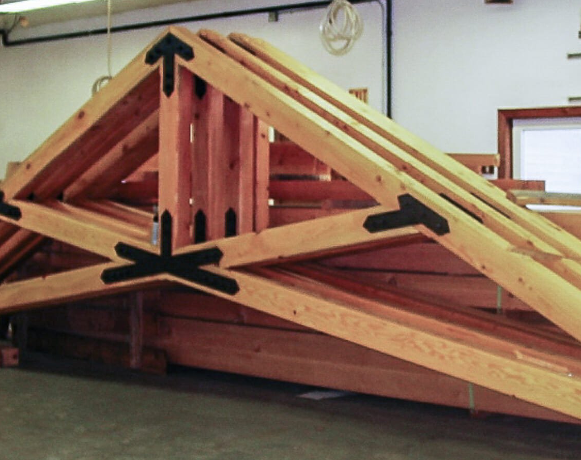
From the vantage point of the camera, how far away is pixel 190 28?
13.4 m

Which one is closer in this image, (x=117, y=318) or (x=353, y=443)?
(x=353, y=443)

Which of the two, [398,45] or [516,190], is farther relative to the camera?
[398,45]

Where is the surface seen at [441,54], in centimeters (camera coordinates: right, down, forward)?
(161, -187, 1039)

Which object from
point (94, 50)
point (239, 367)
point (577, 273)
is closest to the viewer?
point (577, 273)

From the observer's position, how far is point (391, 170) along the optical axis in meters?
5.38

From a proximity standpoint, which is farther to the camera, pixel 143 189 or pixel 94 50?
pixel 94 50

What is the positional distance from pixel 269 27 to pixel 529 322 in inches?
268

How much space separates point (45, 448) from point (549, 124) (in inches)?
238

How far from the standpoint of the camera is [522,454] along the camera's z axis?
18.0 ft

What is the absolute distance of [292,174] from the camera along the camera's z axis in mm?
7149

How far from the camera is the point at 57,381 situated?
7.76m

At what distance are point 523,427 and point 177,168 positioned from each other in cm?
269

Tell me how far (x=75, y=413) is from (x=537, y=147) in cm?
549

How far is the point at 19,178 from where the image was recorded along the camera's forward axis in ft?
23.9

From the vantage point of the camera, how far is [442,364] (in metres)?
5.10

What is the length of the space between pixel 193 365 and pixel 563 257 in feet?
12.1

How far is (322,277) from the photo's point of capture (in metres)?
6.26

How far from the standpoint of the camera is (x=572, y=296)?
15.4 ft

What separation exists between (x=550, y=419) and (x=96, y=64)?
32.3ft

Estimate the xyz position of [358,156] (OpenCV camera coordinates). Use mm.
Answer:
(379, -412, 5497)

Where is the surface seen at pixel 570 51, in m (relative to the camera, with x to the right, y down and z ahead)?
(2.72, -1.73, 9.41)

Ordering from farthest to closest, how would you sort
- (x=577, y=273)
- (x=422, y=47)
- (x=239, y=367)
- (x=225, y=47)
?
(x=422, y=47) > (x=239, y=367) > (x=225, y=47) > (x=577, y=273)
